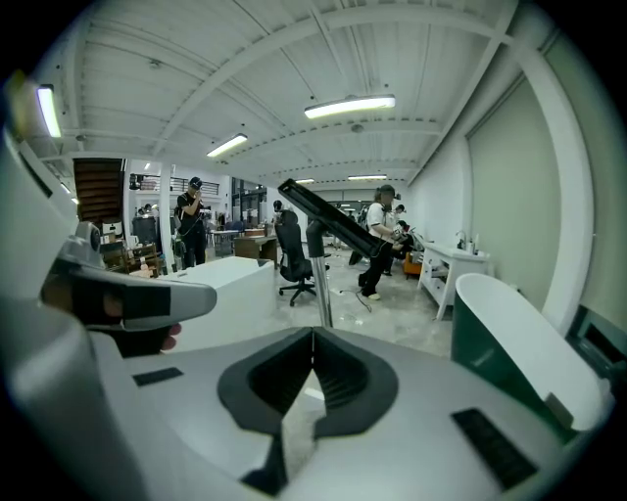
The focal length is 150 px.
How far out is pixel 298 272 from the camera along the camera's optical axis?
1.654 meters

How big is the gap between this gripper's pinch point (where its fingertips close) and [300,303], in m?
1.797

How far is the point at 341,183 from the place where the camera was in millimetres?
4598

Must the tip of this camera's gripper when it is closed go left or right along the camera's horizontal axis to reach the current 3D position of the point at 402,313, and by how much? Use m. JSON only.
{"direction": "right", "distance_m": 1.045}

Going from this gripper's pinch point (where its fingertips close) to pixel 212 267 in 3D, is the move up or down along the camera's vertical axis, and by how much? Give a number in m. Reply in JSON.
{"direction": "down", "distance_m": 0.112}

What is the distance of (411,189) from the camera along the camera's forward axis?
425.6cm

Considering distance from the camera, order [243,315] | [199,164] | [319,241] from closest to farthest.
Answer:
[319,241], [243,315], [199,164]

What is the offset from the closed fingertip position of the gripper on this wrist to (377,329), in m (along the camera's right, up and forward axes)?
(0.631, -0.718, 1.208)

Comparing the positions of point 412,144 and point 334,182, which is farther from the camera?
point 334,182

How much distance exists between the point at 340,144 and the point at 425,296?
355.1cm

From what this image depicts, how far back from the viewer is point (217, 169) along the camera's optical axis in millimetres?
3840

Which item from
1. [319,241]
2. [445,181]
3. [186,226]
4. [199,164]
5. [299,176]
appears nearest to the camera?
[319,241]

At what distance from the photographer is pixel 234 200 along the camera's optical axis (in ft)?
14.756

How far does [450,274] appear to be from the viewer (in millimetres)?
1260

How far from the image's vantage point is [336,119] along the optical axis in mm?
2093

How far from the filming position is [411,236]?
2.811m

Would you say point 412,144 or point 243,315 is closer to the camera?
point 243,315

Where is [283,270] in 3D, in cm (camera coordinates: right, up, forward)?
(-38.4, -22.6, 177.8)

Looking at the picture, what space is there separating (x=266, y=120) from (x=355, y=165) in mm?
2921

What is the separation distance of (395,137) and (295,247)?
3.138 metres

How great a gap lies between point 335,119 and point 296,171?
110.58 inches

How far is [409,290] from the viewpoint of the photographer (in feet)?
6.984

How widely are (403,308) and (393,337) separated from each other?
1.943 ft

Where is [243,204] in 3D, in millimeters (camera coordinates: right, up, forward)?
(-2410, 1591, 4582)

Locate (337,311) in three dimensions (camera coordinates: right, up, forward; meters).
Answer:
(0.260, -0.691, 1.635)

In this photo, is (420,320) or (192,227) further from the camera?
(192,227)

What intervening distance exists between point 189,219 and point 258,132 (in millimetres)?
2139
